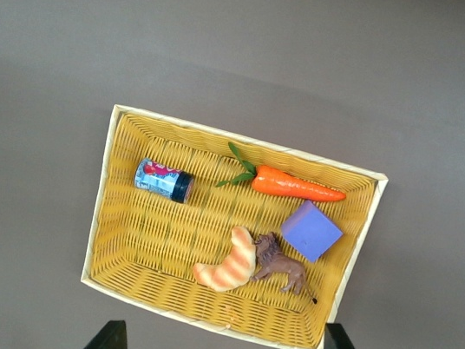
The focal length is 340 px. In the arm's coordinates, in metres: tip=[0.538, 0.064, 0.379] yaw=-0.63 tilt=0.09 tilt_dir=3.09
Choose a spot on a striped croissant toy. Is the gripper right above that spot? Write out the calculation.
Striped croissant toy: at (225, 276)
Where the gripper would land: (260, 206)
Error right in the image ≈ -0.054 m
Error up in the image ≈ -0.104 m
Image right, in the arm's axes = (cos(yaw), sin(yaw)) = (cos(-0.63), sin(-0.63)) = (0.808, -0.589)
Image up, in the arm's axes = (-sin(yaw), cos(yaw)) = (0.589, 0.808)
Move = error right × image right + error up × image up = -0.054 × (0.808, -0.589) + (-0.104) × (0.589, 0.808) = (-0.105, -0.052) m
New position = tip + move = (0.538, 0.064) + (-0.105, -0.052) = (0.433, 0.012) m
Length of the move = √((-0.105)² + (-0.052)²) = 0.117 m
Lined up (within 0.02 m)? 0.117 ≥ 0.02, so no
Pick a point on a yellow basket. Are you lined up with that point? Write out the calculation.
Yellow basket: at (147, 239)
Where the gripper would land: (260, 206)
Error right in the image ≈ -0.187 m
Error up in the image ≈ -0.054 m
Image right, in the arm's axes = (cos(yaw), sin(yaw)) = (cos(-0.63), sin(-0.63)) = (0.808, -0.589)
Image up, in the arm's axes = (-sin(yaw), cos(yaw)) = (0.589, 0.808)
Move = error right × image right + error up × image up = -0.187 × (0.808, -0.589) + (-0.054) × (0.589, 0.808) = (-0.183, 0.067) m
New position = tip + move = (0.538, 0.064) + (-0.183, 0.067) = (0.355, 0.131) m
Length of the move = √((-0.183)² + 0.067²) = 0.195 m
Lined up (within 0.02 m)? 0.195 ≥ 0.02, so no
